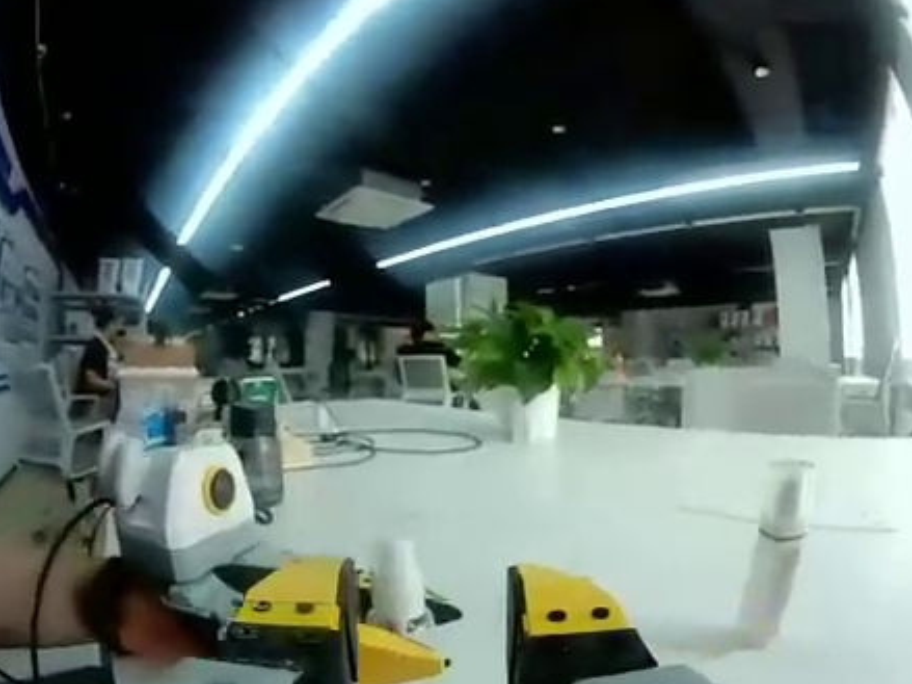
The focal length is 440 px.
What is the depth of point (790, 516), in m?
0.190
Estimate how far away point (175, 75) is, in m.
2.068
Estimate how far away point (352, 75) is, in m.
2.427
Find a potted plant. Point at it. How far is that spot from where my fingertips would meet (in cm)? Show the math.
Where the fingertips would meet: at (482, 535), depth ~ 12.8 cm
Potted plant: at (524, 352), depth ~ 92.5 cm
Ahead = object depth - fingertip depth = 92.5 - 12.8 = 79.7 cm
Right of the fingertips ~ 15.6 cm
Down from the fingertips ~ -6.3 cm
Total distance = sqrt(ahead**2 + right**2 + down**2) = sqrt(79.7**2 + 15.6**2 + (-6.3)**2) = 81.5 cm
